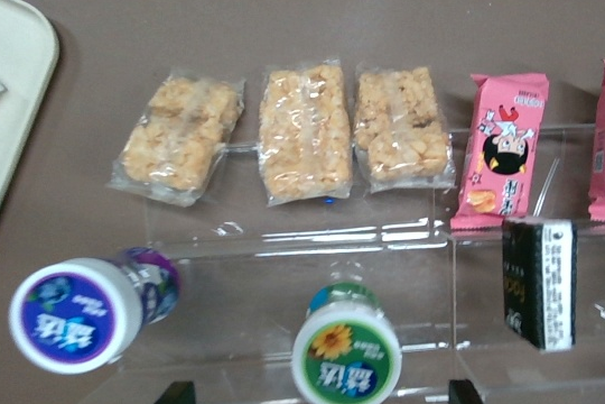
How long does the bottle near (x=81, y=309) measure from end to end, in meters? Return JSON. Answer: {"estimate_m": 0.09}
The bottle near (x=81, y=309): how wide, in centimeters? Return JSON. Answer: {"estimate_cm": 5}
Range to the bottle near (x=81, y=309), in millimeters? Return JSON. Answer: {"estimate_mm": 205}
